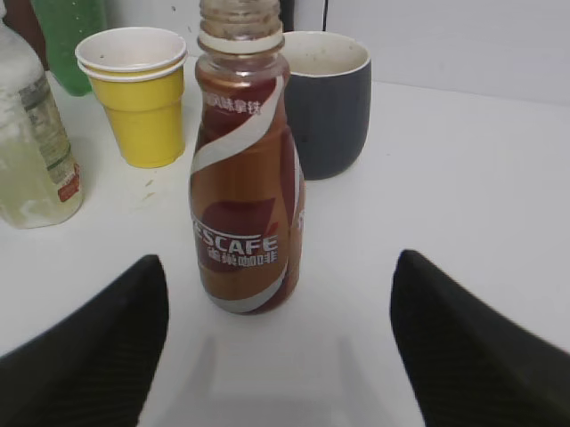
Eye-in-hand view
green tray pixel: No green tray in this image
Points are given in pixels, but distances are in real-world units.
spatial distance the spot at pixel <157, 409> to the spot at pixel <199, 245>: 7.5cm
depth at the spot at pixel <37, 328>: 22.6cm
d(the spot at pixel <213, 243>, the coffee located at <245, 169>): 4.4cm
